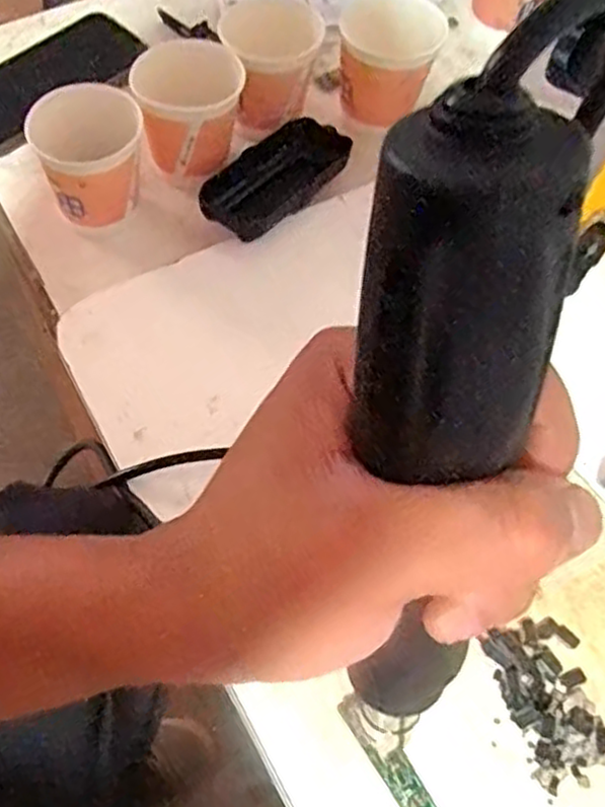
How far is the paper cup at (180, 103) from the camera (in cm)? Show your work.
Edge pixels: (181, 38), (181, 184)
True size: about 9.6 cm
Apparent size = 184 - 38 = 146 px
Focal length: about 720 px
Depth = focal length * true size / apparent size = 720 * 9.6 / 146 = 47.3 cm
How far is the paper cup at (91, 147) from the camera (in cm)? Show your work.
Edge pixels: (90, 82), (90, 229)
True size: about 9.4 cm
Apparent size = 229 - 82 = 147 px
Depth = focal length * true size / apparent size = 720 * 9.4 / 147 = 46.0 cm
